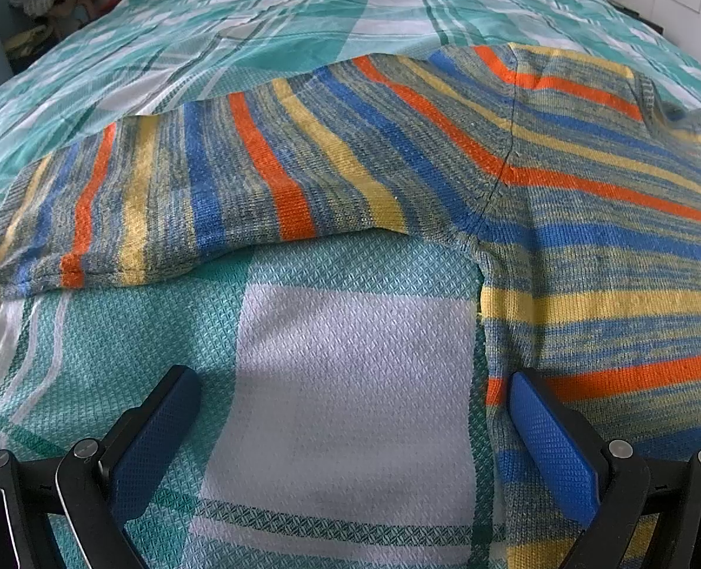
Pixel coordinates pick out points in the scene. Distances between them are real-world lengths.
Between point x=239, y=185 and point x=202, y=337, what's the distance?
5.5 centimetres
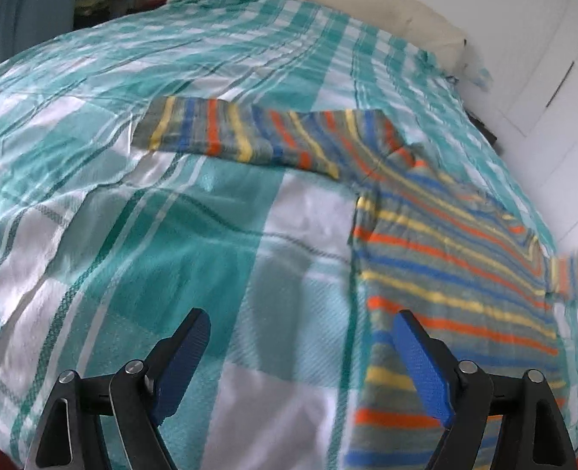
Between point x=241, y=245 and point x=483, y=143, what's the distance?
98.9 centimetres
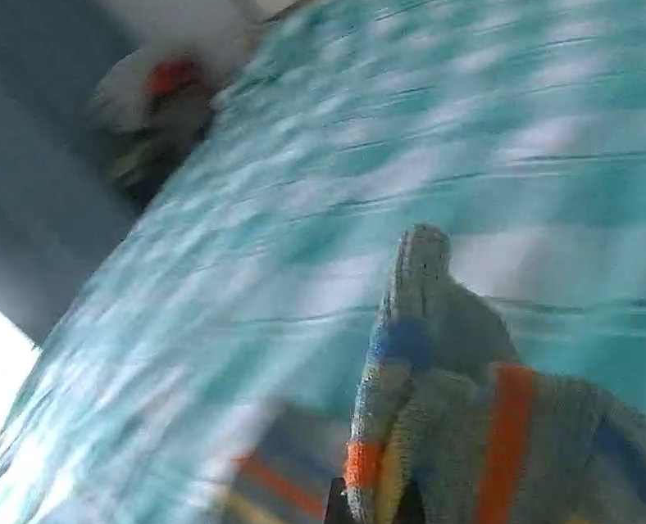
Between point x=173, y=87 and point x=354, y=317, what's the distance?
197.9 centimetres
